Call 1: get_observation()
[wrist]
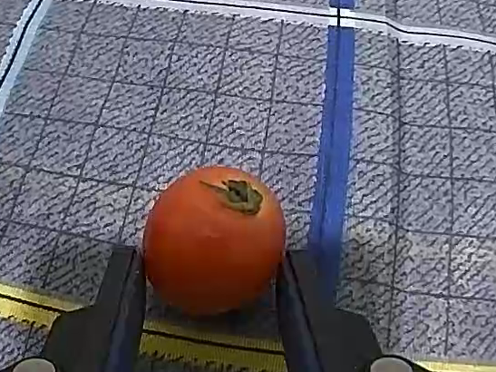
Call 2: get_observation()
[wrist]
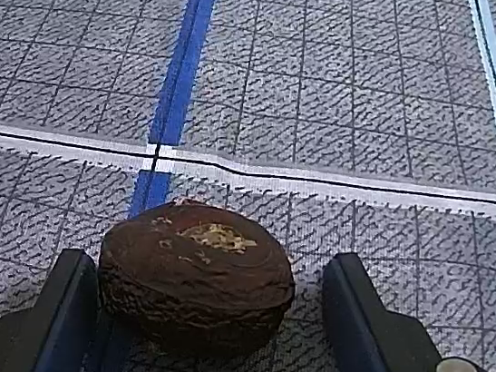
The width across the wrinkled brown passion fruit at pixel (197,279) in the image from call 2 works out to 4 cm.
